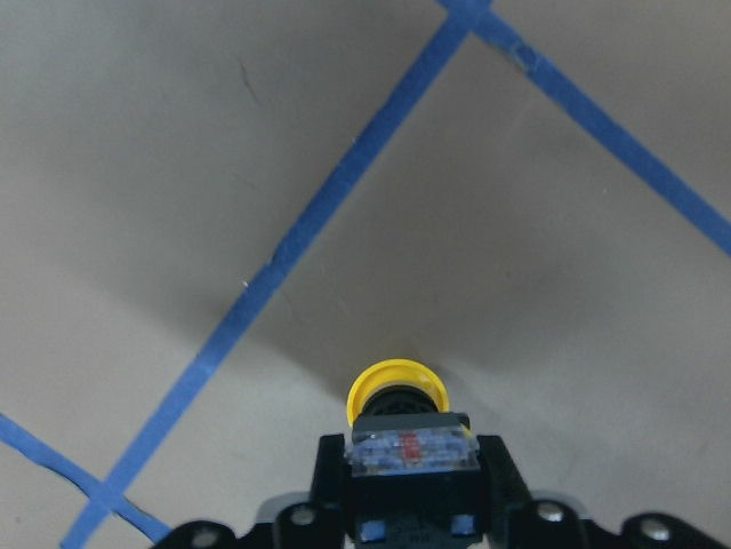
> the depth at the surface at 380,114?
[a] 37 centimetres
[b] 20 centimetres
[b] 20 centimetres
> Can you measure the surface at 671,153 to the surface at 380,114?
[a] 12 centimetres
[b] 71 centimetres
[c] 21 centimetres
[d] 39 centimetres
[a] 12 centimetres
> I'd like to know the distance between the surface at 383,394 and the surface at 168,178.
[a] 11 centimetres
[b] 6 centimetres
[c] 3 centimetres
[a] 11 centimetres
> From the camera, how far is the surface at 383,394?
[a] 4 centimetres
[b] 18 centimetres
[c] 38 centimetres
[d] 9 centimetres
[b] 18 centimetres
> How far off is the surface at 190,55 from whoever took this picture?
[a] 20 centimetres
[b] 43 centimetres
[a] 20 centimetres
